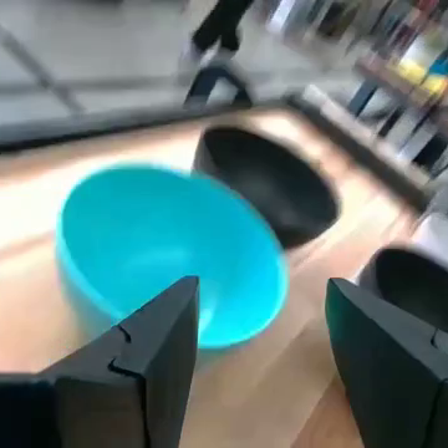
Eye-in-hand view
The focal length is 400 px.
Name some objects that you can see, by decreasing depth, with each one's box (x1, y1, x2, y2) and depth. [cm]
black bowl: [194, 126, 338, 249], 43.6 cm
turquoise bowl: [56, 166, 289, 348], 30.3 cm

